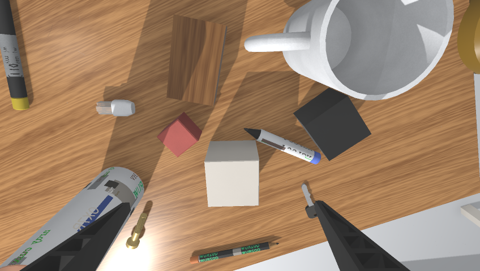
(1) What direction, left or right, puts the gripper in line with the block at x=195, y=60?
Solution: Left
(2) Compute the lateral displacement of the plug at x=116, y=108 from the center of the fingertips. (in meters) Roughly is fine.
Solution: Left 0.11 m
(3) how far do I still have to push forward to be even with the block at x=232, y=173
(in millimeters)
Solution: 84 mm
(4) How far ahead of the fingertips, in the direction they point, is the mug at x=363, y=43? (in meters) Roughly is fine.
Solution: 0.10 m
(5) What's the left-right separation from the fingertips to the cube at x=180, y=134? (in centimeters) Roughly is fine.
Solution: Left 5 cm
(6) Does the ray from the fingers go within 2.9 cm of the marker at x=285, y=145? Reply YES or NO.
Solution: NO
